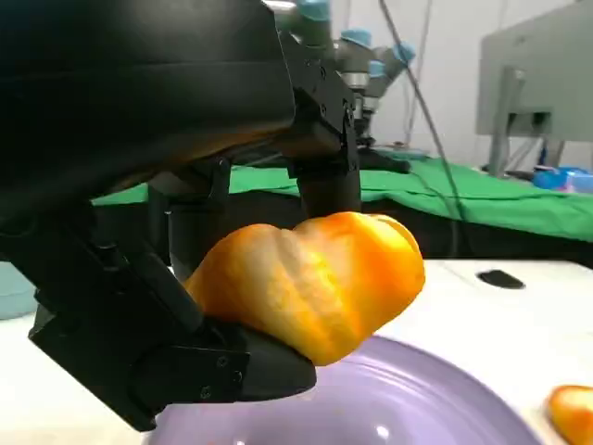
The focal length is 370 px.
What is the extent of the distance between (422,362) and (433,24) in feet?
5.765

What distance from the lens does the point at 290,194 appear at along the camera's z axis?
1.660ft

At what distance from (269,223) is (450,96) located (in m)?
1.538

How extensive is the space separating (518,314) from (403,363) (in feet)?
0.669

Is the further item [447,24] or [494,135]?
[447,24]

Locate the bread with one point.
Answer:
(310,283)

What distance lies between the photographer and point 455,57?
5.457ft

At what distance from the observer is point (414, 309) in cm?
38.7

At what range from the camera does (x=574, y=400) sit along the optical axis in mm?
225

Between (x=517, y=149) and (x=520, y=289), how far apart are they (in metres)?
0.945

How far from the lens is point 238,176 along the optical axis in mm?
570

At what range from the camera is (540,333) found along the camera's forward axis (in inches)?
13.91

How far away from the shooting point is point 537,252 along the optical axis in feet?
1.921

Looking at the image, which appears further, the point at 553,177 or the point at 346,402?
the point at 553,177

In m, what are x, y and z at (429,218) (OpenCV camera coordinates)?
(0.194, -0.009, 0.552)

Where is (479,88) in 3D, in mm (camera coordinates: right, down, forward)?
(624, -476, 1268)

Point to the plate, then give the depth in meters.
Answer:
[408, 400], 0.240 meters

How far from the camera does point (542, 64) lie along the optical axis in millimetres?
988

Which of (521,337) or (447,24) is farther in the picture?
(447,24)
